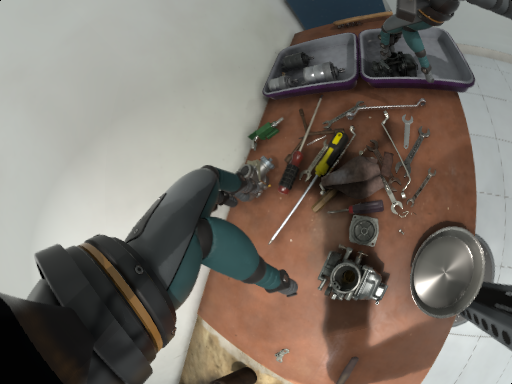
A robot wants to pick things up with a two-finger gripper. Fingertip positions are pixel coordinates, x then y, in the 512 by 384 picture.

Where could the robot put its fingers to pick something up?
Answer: [[370, 115], [395, 104]]

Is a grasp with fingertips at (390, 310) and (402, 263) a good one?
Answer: No

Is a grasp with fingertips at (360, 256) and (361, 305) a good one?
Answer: Yes

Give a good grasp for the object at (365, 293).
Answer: [[354, 304], [366, 258]]

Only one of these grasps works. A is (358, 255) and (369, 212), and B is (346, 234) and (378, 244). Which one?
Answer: B

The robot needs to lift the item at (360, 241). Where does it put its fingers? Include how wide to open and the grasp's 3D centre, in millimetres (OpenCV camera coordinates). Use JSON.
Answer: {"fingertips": [[345, 229], [383, 233]], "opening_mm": 79, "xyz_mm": [207, 75, 322]}

